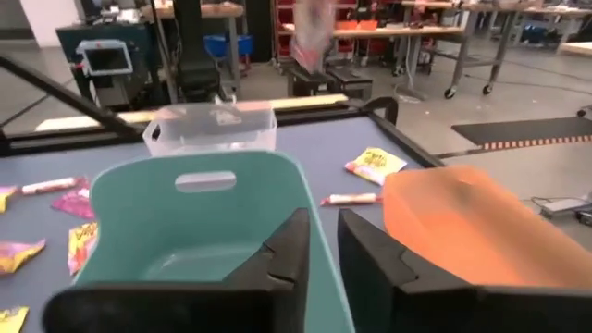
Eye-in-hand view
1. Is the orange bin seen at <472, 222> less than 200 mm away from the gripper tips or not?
nope
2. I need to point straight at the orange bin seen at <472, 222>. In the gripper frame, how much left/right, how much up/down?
right 207 mm / down 139 mm
